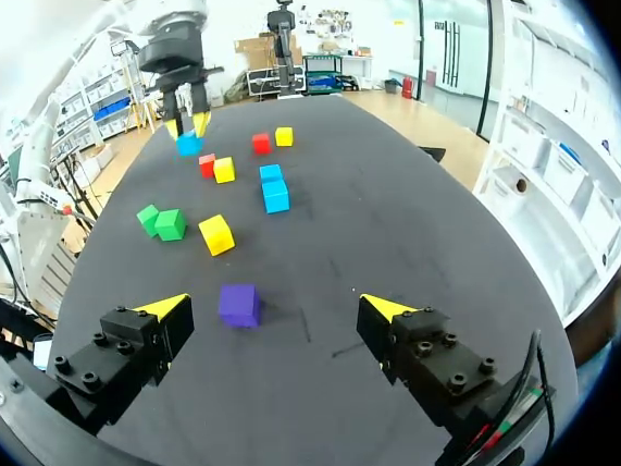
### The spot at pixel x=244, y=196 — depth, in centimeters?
32.9 centimeters

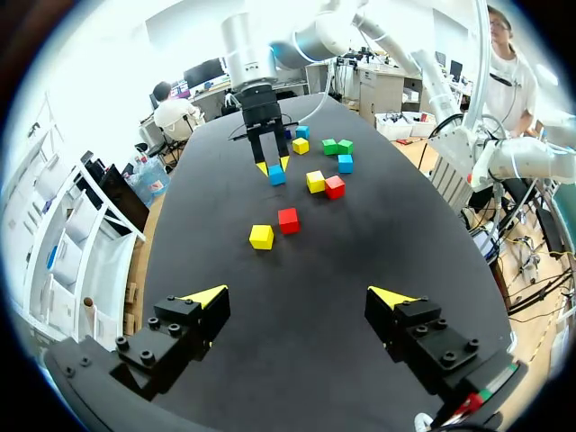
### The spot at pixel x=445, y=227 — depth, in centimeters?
28.9 centimeters

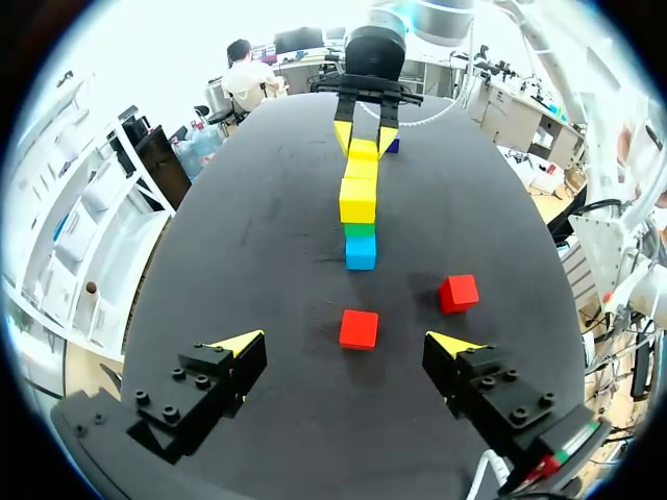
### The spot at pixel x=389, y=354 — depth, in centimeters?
19.2 centimeters

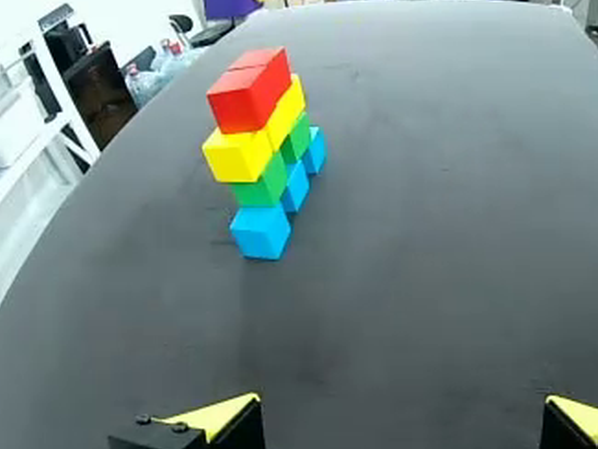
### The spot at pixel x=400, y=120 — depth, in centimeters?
36.5 centimeters

